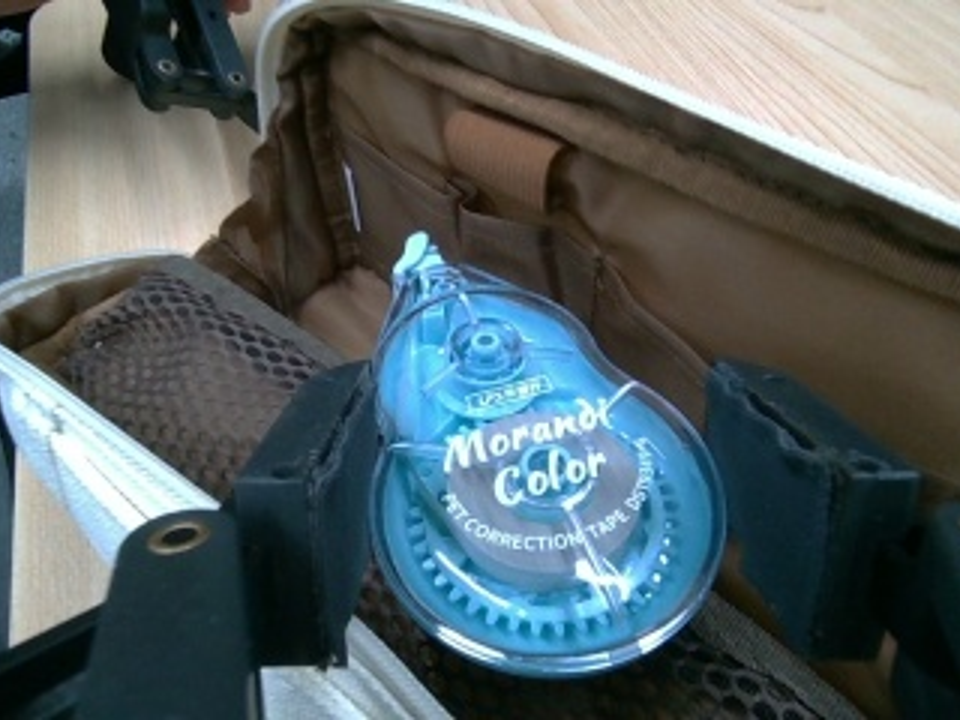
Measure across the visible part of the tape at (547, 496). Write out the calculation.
Actual size ~ 4.5 cm
Opposite edges: (441, 642), (595, 347)
Size in pixels = sqrt((595 - 441)**2 + (642 - 347)**2) = 333 px
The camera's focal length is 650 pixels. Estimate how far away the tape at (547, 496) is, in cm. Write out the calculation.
Distance from the camera = focal length * actual size / size in pixels = 650 * 4.5 / 333 = 8.8 cm
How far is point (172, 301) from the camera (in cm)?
15.1
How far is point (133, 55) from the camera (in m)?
0.220
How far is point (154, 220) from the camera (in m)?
0.258
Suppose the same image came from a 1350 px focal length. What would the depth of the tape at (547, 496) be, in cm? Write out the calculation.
Distance from the camera = focal length * actual size / size in pixels = 1350 * 4.5 / 333 = 18.2 cm
